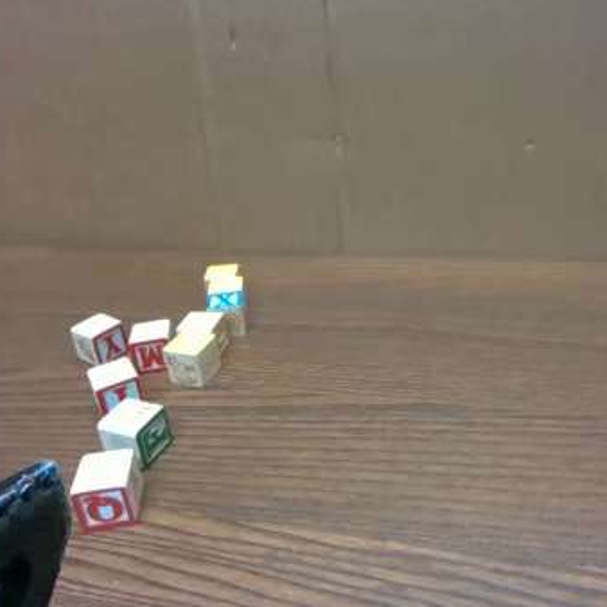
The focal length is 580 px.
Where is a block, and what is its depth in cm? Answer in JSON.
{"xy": [108, 478], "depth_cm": 31.7}
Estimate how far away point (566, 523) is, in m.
0.306
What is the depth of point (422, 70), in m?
0.545
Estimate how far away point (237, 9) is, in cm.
56.2
